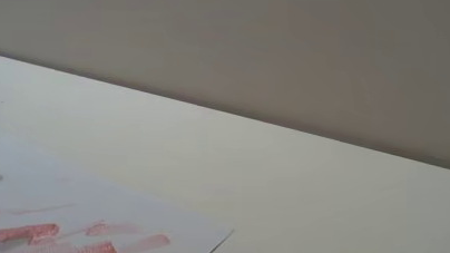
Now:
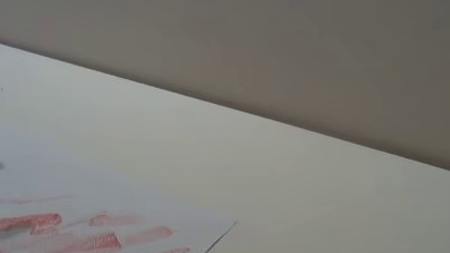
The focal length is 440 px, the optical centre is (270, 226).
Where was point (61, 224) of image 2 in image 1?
[59, 234]
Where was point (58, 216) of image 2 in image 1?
[55, 226]
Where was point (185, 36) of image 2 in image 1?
[183, 42]
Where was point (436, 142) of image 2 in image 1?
[437, 142]
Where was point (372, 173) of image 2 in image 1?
[373, 175]
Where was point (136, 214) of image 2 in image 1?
[133, 223]
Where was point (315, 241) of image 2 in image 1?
[314, 246]
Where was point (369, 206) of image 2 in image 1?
[369, 209]
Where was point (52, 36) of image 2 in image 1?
[53, 46]
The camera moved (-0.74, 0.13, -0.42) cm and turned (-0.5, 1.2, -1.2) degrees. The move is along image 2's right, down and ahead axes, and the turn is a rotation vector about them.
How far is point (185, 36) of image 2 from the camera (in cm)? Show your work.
Match in image 1: (183, 42)
Lens distortion: small
With the camera's turn undone = (183, 42) rotated by (0.5, -1.2, 1.2) degrees = (177, 35)
Disparity in x = 177 − 185 = -8 px, too small to triangulate
Estimated depth ≈ 42.5 cm
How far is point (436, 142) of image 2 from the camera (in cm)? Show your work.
Match in image 1: (437, 142)
Lens distortion: small
With the camera's turn undone = (437, 142) rotated by (0.5, -1.2, 1.2) degrees = (429, 142)
Disparity in x = 429 − 436 = -7 px, too small to triangulate
Estimated depth ≈ 37.6 cm
